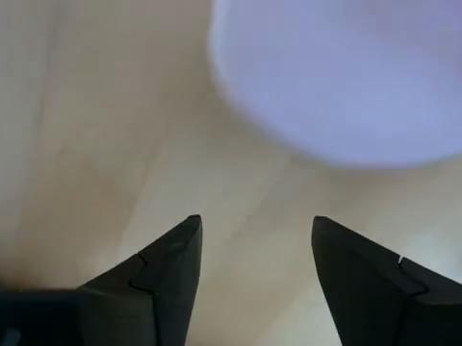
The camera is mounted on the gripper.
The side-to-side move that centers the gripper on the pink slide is 4.2 centimeters to the right.
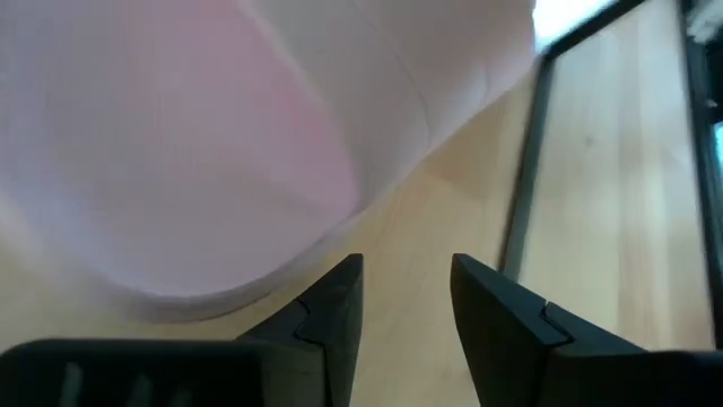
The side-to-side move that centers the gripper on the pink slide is 5.7 centimeters to the left.
